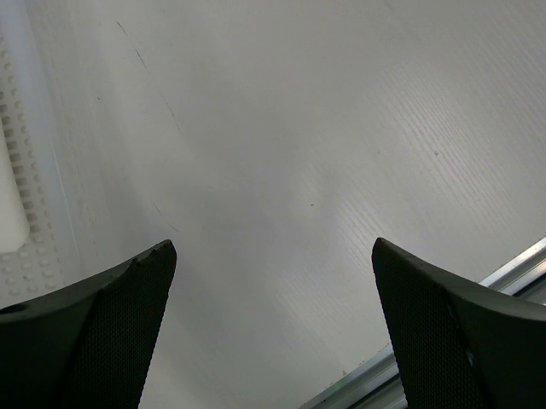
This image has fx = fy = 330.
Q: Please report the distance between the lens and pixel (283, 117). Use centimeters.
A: Around 24.2 cm
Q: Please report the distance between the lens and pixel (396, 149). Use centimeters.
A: Around 24.2 cm
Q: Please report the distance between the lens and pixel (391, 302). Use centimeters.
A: Around 12.5 cm
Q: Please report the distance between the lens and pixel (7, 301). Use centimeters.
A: Around 26.2 cm
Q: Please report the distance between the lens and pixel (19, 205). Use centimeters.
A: Around 24.2 cm
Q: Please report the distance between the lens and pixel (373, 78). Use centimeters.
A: Around 23.8 cm
